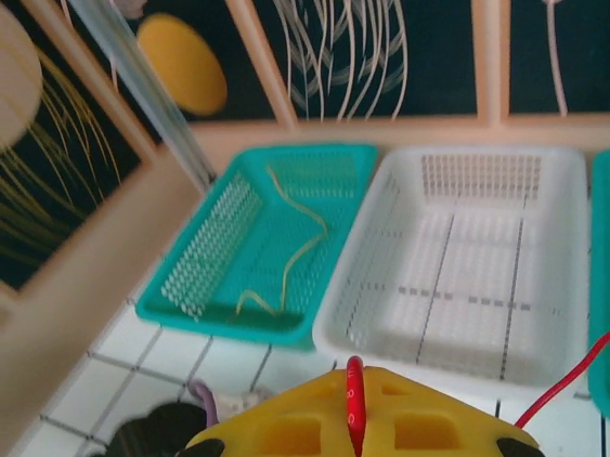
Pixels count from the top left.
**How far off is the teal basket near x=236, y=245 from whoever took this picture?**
about 71.9 cm

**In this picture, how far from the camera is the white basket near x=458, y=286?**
about 57.1 cm

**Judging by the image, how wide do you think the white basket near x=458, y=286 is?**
about 26.8 cm

